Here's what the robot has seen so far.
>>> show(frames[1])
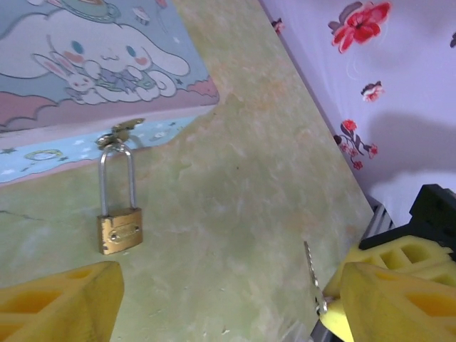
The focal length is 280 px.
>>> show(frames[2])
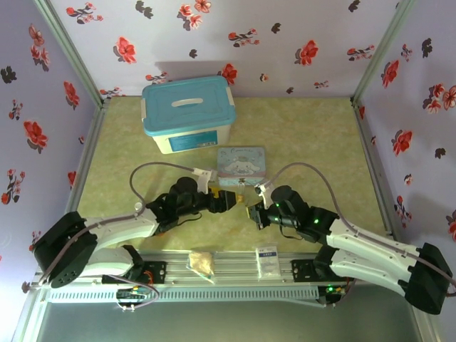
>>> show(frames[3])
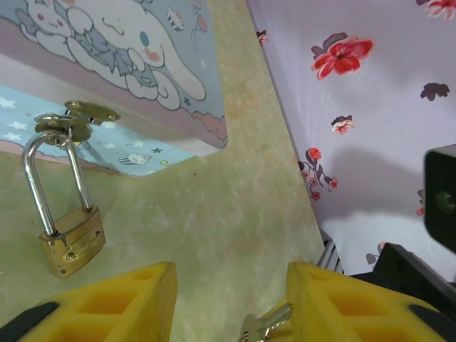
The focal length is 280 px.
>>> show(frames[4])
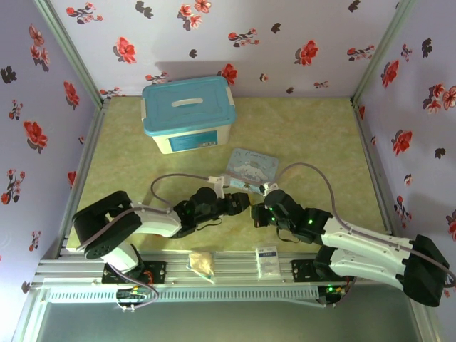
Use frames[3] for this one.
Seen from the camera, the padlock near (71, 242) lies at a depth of 14 cm.
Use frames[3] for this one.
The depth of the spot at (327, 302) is 6 cm.
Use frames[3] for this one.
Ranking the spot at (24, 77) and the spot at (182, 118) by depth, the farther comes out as the spot at (182, 118).
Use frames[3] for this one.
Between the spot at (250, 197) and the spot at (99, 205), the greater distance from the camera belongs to the spot at (250, 197).
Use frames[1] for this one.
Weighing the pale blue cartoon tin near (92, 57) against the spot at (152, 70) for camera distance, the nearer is the pale blue cartoon tin near (92, 57).
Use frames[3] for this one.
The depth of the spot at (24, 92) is 10 cm.
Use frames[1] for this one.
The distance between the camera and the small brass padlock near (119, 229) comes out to 19 cm.
